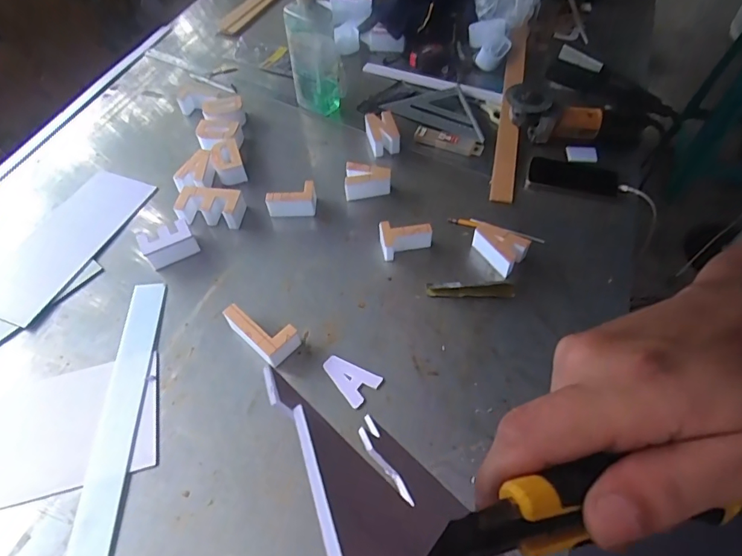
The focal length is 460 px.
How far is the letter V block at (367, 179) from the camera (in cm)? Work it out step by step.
Endpoints: (344, 181), (390, 181)
Physical span ≈ 8.7 cm
Apparent span = 390 − 344 = 46 px
Depth = focal length × physical span / apparent span = 460 × 8.7 / 46 = 87.0 cm
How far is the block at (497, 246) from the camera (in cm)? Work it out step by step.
Endpoints: (473, 231), (526, 253)
Physical span ≈ 9.4 cm
Apparent span = √((526 − 473)² + (253 − 231)²) = 57 px
Depth = focal length × physical span / apparent span = 460 × 9.4 / 57 = 75.9 cm
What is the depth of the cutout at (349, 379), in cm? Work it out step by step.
Endpoints: (324, 362), (364, 401)
Physical span ≈ 8.1 cm
Apparent span = √((364 − 324)² + (401 − 362)²) = 56 px
Depth = focal length × physical span / apparent span = 460 × 8.1 / 56 = 66.5 cm
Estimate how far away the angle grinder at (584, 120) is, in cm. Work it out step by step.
Endpoints: (511, 120), (660, 122)
Physical span ≈ 28.6 cm
Apparent span = √((660 − 511)² + (122 − 120)²) = 149 px
Depth = focal length × physical span / apparent span = 460 × 28.6 / 149 = 88.3 cm
